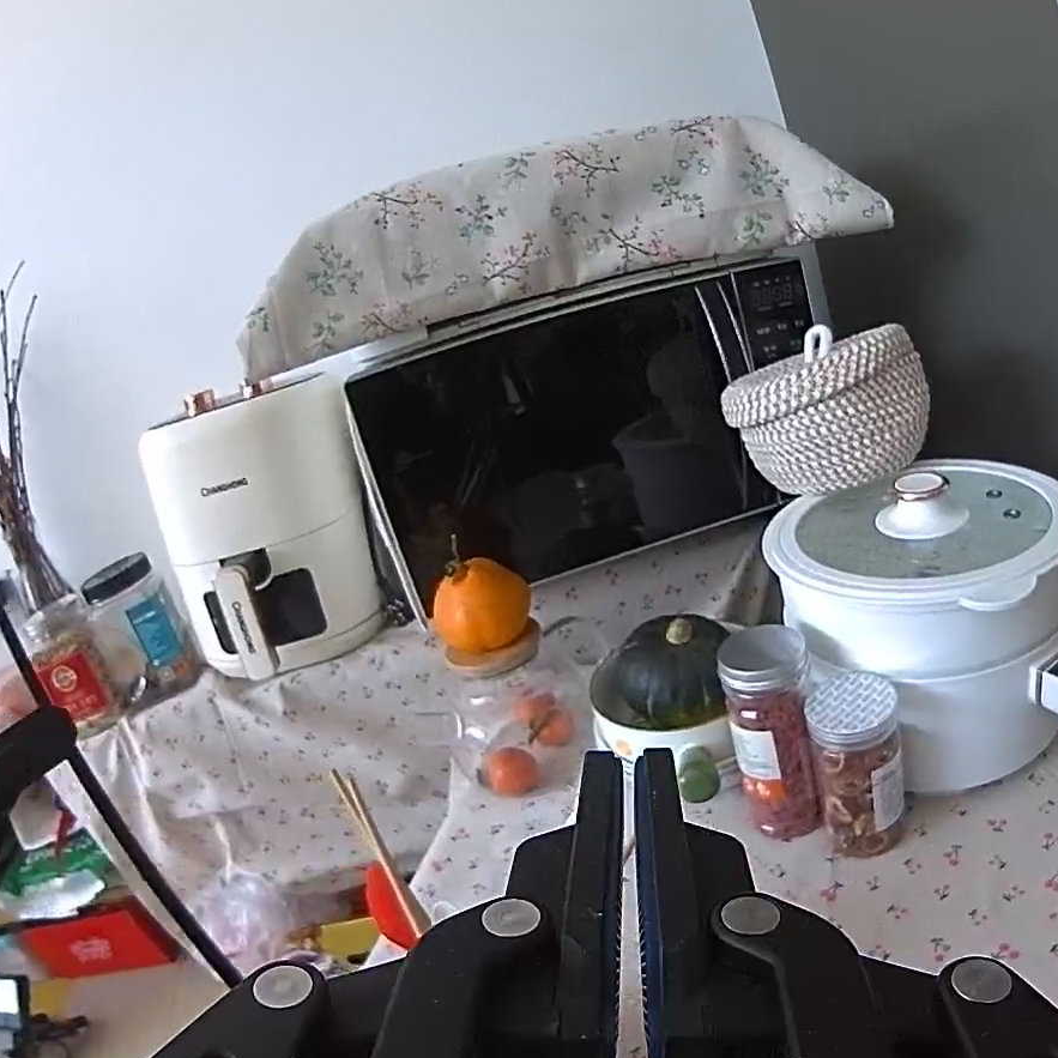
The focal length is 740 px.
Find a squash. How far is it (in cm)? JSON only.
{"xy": [663, 678], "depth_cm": 55.9}
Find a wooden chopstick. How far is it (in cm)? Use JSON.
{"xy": [397, 889], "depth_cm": 33.9}
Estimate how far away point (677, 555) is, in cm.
77.2
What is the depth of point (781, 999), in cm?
6.7
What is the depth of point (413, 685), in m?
0.753
